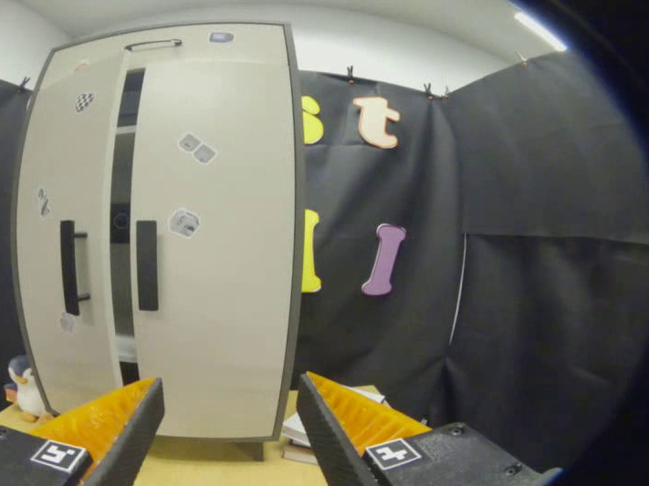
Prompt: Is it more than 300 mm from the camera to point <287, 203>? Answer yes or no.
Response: Yes

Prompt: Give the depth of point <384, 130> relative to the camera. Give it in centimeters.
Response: 104.0 cm

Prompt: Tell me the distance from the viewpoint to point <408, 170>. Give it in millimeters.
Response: 1047 mm

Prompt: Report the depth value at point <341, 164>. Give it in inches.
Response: 39.9 in

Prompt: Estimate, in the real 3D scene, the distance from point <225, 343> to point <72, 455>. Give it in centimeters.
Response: 37.5 cm

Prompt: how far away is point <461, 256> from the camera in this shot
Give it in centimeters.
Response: 108.4 cm

